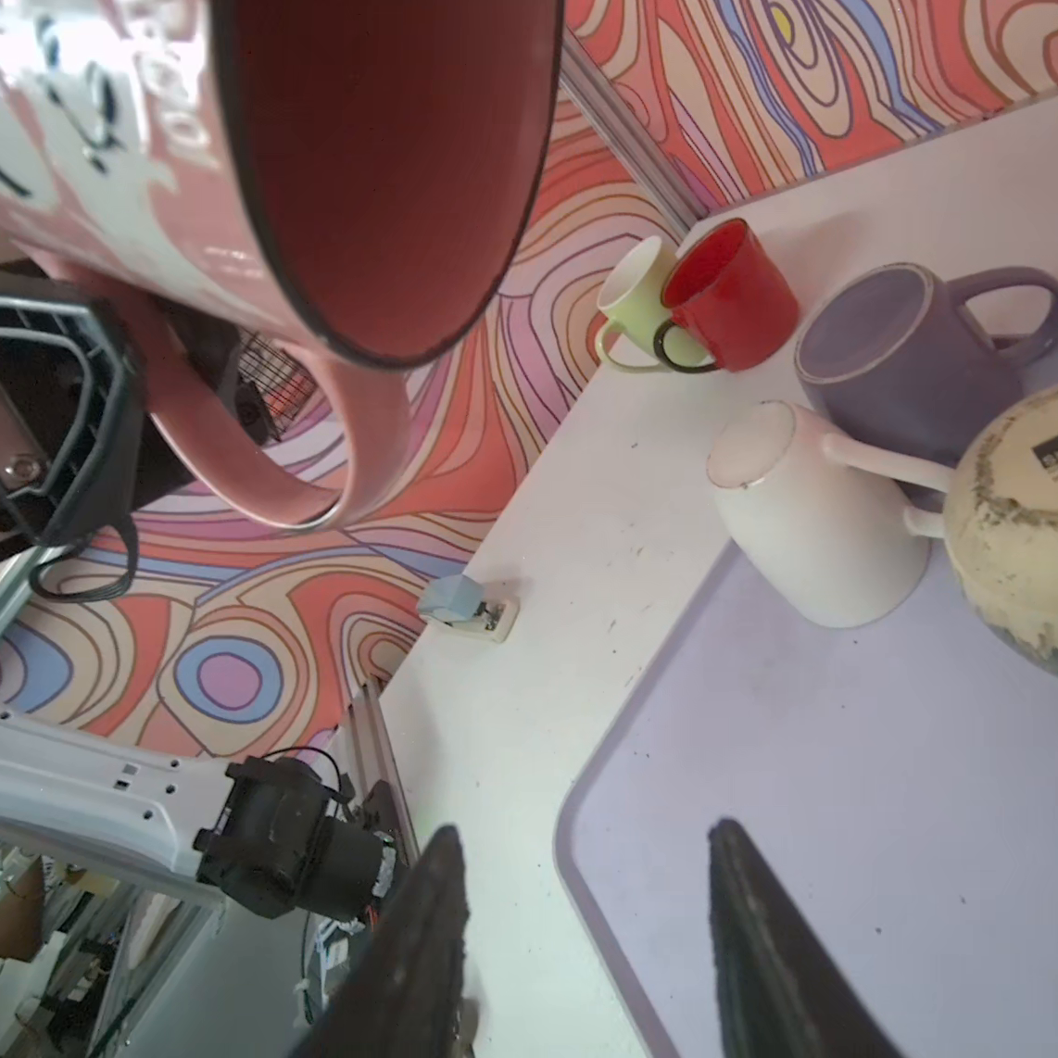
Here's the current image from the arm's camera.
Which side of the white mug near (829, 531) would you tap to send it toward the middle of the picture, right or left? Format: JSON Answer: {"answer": "right"}
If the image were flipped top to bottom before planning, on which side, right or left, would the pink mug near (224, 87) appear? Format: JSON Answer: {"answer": "left"}
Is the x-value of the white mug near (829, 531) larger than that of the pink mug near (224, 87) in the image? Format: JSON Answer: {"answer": "yes"}
